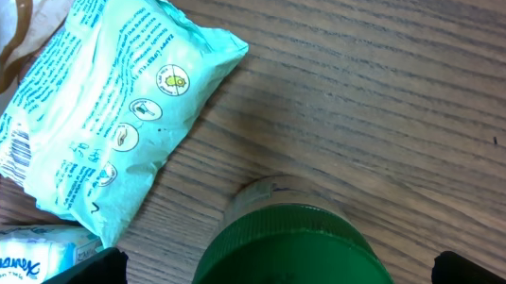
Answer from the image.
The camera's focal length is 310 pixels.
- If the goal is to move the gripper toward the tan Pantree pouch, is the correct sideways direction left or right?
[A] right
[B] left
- [B] left
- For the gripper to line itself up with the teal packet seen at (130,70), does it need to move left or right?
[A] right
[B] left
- [B] left
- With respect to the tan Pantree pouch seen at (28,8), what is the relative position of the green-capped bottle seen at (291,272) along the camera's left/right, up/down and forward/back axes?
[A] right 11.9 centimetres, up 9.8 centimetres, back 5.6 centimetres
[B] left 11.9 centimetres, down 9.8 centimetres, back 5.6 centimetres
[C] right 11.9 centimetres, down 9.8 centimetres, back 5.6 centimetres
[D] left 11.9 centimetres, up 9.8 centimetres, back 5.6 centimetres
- [C] right 11.9 centimetres, down 9.8 centimetres, back 5.6 centimetres
